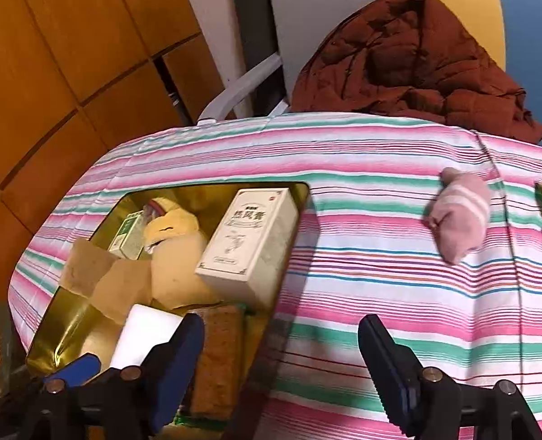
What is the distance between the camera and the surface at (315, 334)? roughly 19.5cm
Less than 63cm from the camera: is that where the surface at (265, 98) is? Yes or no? no
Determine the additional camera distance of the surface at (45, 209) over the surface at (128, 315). roughly 41.7cm
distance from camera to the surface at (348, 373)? roughly 16.6cm
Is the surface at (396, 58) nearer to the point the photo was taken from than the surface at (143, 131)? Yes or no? yes
